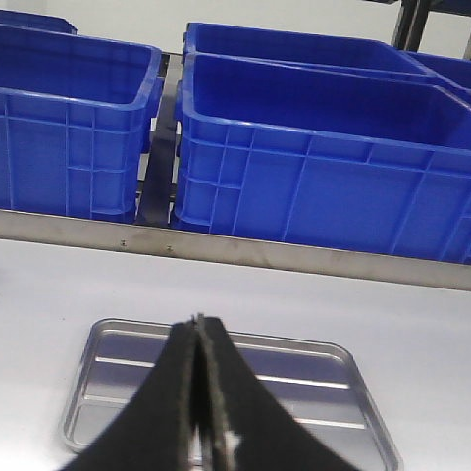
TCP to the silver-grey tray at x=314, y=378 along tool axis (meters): 0.251
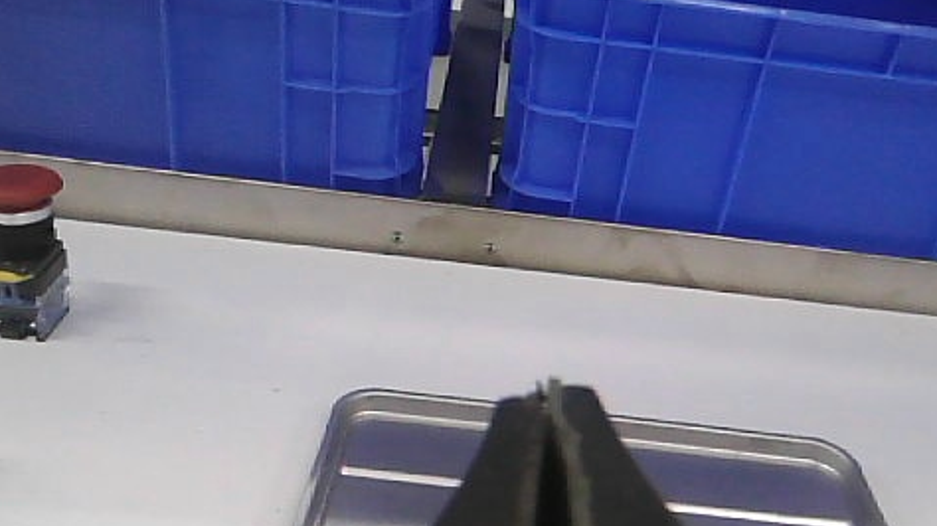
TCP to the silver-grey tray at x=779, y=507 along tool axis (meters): 0.252
